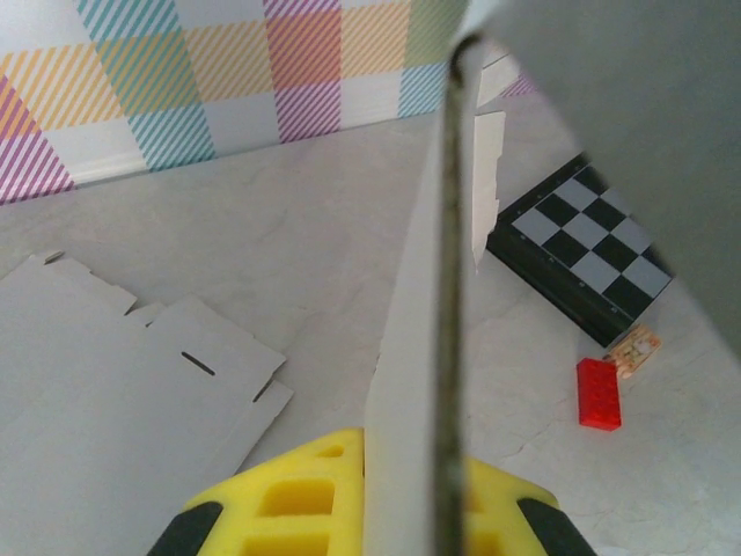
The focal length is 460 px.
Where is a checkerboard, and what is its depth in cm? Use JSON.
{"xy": [570, 236], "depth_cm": 51.1}
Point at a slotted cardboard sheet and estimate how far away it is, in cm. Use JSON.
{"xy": [127, 416], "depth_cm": 39.3}
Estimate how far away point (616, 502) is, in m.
0.399
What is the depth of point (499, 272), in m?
0.527
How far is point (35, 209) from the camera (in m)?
0.537
